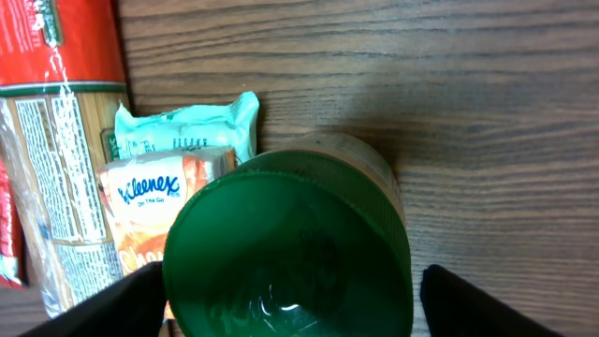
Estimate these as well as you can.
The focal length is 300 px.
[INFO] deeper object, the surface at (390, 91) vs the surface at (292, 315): the surface at (390, 91)
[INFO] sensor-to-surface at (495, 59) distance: 0.123 metres
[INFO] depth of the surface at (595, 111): 0.118 metres
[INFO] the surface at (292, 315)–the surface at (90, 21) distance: 0.165 metres
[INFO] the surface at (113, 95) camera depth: 0.160 metres
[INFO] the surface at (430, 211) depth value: 0.142 metres
